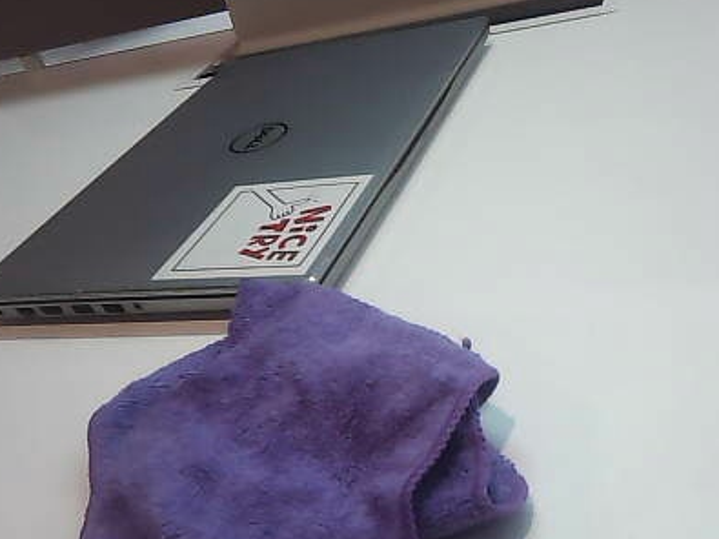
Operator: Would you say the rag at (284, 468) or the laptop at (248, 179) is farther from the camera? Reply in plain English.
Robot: The laptop is the farther one.
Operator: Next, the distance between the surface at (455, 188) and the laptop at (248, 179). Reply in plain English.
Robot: I'd say 128 millimetres.
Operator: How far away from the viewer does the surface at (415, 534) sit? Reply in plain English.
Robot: 243 millimetres, roughly.
